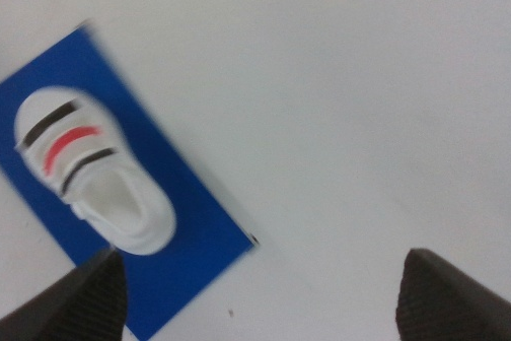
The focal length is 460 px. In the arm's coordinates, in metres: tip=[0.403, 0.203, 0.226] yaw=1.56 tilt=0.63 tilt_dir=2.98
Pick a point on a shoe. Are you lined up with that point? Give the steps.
Shoe: pixel (71, 142)
Where the gripper would land if it went straight down: (218, 286)
Offset right in the image ≈ -0.091 m
Offset up in the image ≈ 0.083 m
Image right, in the arm's axes = (cos(yaw), sin(yaw)) = (cos(1.56), sin(1.56)) = (0.011, 1.000)
Image up, in the arm's axes = (-sin(yaw), cos(yaw)) = (-1.000, 0.011)
Move = offset right × image right + offset up × image up = -0.091 × (0.011, 1.000) + 0.083 × (-1.000, 0.011) = (-0.084, -0.090) m
Target = tip + move = (0.403, 0.203) + (-0.084, -0.090) = (0.319, 0.113) m
Length of the move = √((-0.084)² + (-0.090)²) = 0.123 m
Lined up (within 0.02 m)? 0.123 ≥ 0.02, so no
